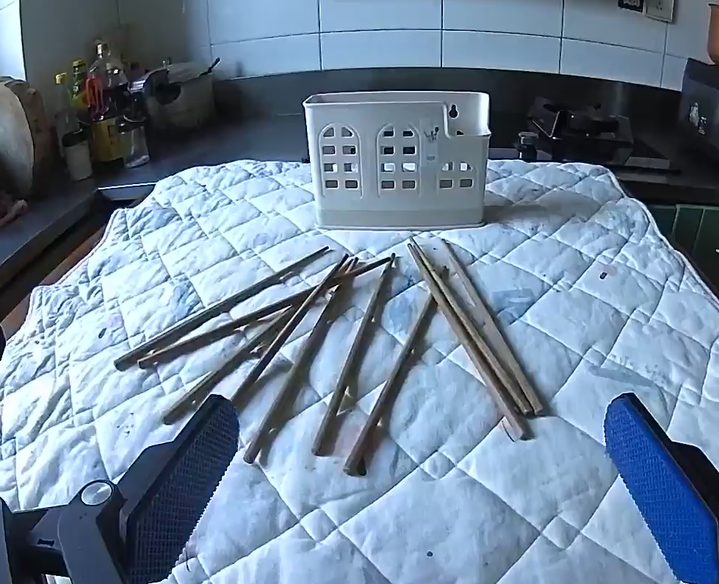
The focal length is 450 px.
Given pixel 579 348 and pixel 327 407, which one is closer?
pixel 327 407

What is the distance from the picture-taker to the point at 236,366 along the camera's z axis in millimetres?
324

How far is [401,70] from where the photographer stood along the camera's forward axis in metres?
1.085

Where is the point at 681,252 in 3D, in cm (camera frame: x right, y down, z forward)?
(36.0, -4.1, 41.4)

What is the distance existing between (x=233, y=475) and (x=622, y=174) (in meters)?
0.774

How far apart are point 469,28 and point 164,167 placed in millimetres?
830

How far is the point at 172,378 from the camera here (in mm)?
320

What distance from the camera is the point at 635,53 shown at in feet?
3.146

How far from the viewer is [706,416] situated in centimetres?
23.1

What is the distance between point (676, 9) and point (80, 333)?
1491 millimetres

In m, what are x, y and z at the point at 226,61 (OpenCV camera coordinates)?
(-0.400, -0.650, 1.140)

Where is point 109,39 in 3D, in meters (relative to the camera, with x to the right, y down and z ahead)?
(-0.759, -0.710, 1.022)

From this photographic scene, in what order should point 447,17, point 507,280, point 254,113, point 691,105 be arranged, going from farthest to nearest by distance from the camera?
1. point 254,113
2. point 447,17
3. point 691,105
4. point 507,280

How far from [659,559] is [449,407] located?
162mm

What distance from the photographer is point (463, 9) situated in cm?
98.9

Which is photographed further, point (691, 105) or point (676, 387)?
point (691, 105)

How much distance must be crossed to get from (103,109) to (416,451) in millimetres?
1008

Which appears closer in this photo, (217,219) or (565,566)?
(565,566)

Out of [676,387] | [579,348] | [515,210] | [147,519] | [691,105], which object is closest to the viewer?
[147,519]

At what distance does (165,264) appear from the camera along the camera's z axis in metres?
0.469

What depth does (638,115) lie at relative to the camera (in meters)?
1.029

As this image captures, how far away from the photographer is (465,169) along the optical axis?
0.455 meters

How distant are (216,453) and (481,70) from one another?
1.188m
